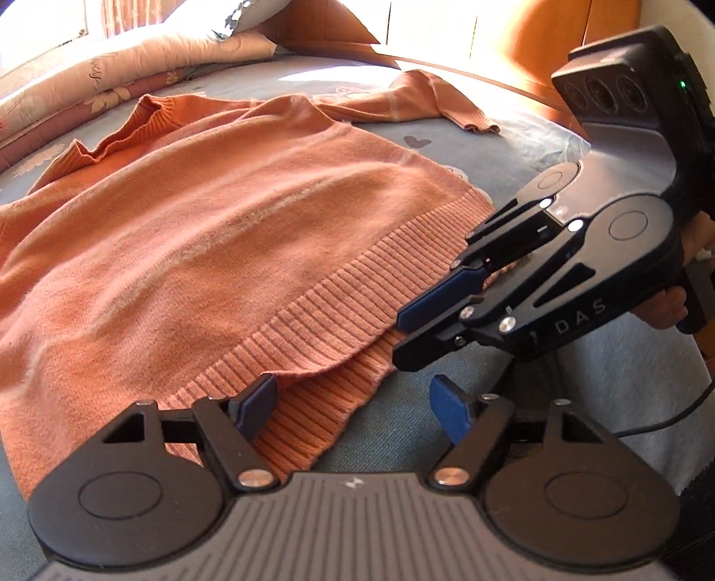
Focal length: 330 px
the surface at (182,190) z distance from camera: 28.3 cm
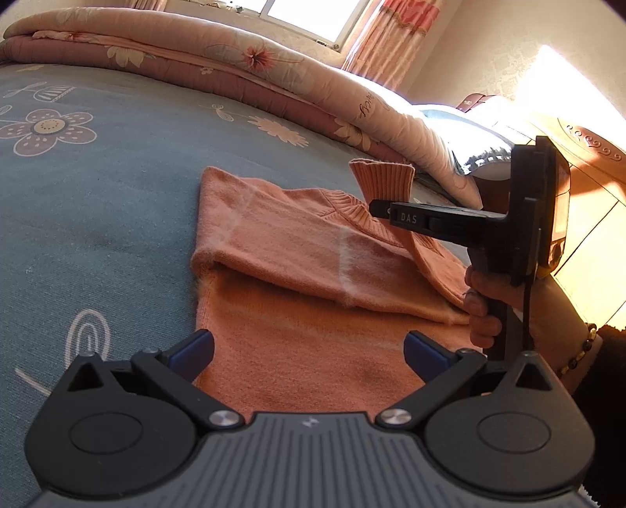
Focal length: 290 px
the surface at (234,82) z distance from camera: 65.9 cm
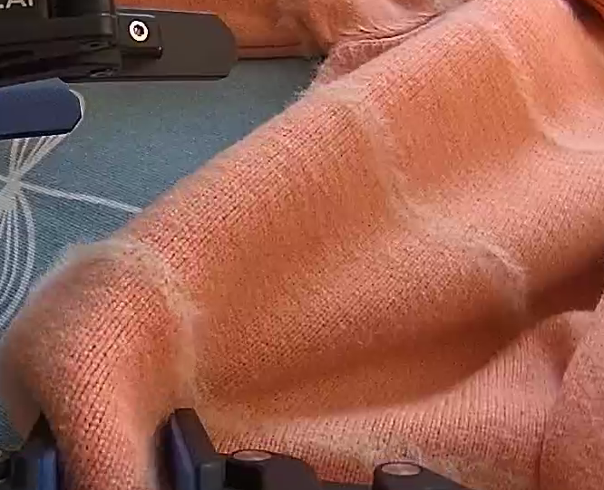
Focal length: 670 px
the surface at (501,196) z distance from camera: 22.2 cm
